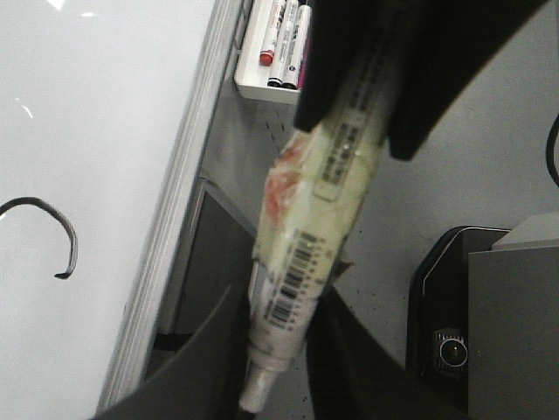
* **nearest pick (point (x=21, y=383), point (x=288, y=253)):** Point (x=288, y=253).
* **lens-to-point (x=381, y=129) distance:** 3.5 inches.
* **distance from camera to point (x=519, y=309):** 25.1 inches.
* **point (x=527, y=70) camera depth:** 45.8 inches.
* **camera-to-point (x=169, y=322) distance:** 14.2 inches.
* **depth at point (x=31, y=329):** 8.2 inches.
